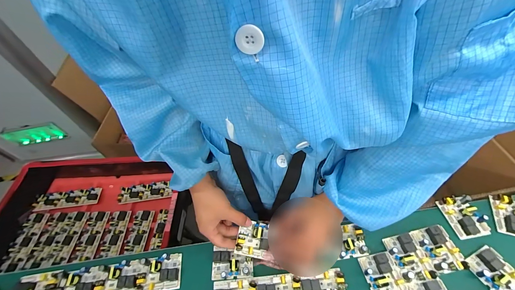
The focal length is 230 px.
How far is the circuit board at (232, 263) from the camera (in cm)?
44.4
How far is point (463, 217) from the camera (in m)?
0.453
